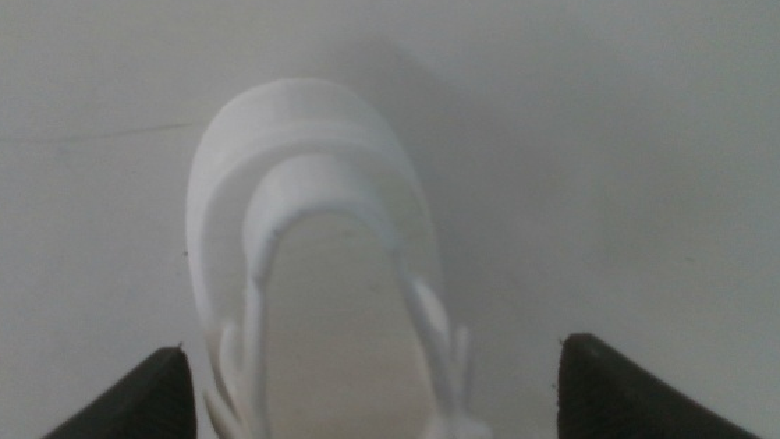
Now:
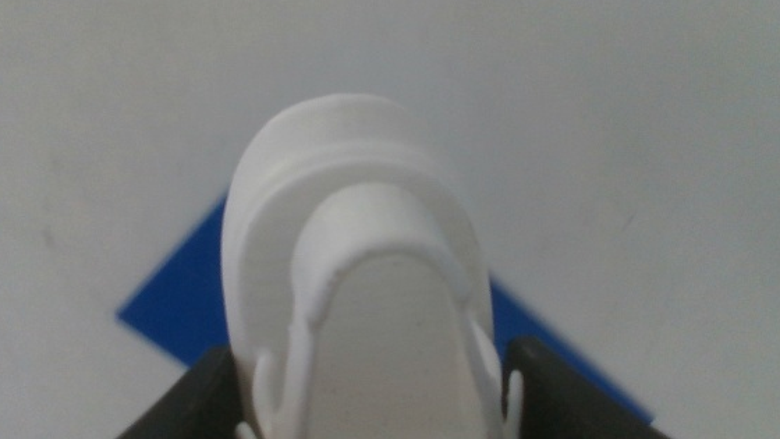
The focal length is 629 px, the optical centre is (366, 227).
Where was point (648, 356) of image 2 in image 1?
out of view
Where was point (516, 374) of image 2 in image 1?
on the gripper
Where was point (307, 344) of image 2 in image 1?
moved
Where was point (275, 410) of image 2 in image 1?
moved
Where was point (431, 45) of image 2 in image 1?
out of view
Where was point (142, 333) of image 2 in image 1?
out of view
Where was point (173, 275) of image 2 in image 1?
out of view
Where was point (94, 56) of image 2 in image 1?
out of view
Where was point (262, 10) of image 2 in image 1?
out of view
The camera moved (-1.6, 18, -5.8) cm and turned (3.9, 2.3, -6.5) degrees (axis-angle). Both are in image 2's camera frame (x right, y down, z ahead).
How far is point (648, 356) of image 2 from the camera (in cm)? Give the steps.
In image 1: out of view, so can't triangulate
Depth ~ 26.0 cm
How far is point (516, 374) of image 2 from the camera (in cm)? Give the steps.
In image 1: it moves with the camera, so can't triangulate
Depth ~ 11.6 cm
